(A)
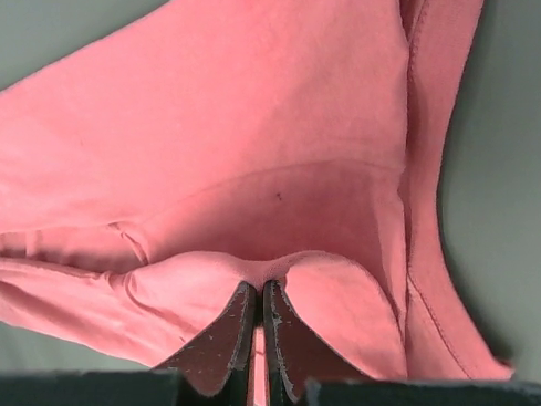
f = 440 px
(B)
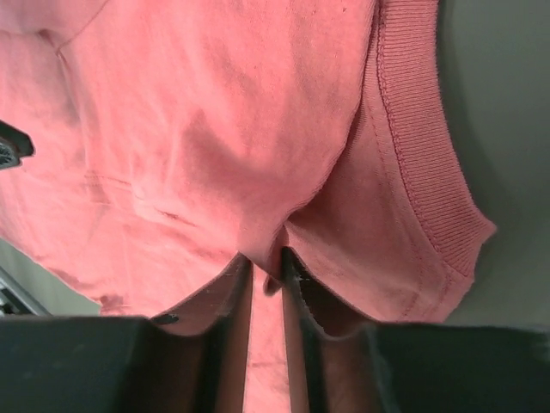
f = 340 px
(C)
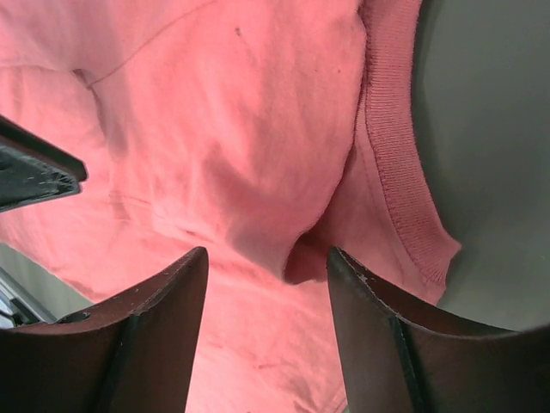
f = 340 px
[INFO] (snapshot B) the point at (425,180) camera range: 11.3 cm
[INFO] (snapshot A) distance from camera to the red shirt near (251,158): 22.6 cm
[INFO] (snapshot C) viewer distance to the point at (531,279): 13.0 cm
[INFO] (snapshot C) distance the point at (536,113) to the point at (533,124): 0.4 cm
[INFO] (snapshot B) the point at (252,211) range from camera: 15.0 cm
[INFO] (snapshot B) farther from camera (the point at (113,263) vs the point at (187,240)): the point at (113,263)
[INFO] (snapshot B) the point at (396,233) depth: 12.6 cm
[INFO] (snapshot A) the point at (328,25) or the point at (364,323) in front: the point at (328,25)
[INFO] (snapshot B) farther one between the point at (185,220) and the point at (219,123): the point at (185,220)
